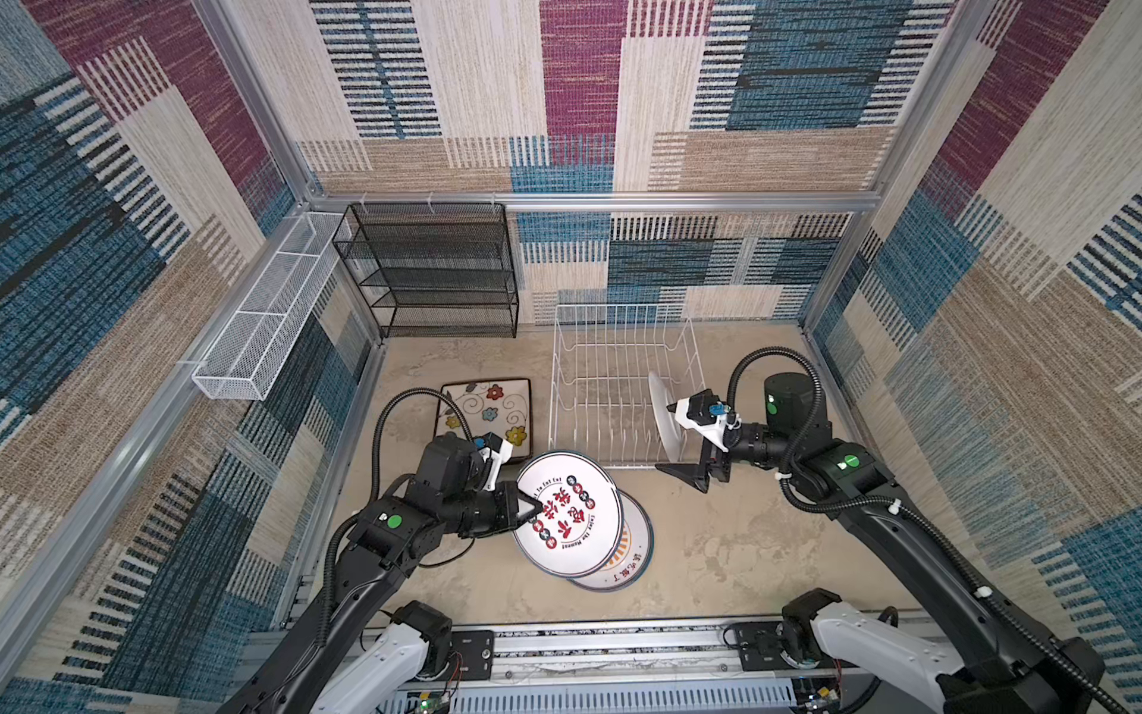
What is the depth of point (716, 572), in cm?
83.2
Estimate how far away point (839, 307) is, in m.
1.131
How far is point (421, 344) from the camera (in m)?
1.208
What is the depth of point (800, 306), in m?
1.235
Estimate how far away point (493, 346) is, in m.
1.194
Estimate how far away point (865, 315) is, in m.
1.032
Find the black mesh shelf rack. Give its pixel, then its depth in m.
(424, 270), 1.117 m
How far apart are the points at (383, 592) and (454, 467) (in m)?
0.154
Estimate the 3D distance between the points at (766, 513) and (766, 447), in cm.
37.1
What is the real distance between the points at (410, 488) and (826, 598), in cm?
61.5
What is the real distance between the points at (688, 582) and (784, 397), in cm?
44.7
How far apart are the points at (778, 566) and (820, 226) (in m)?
0.751
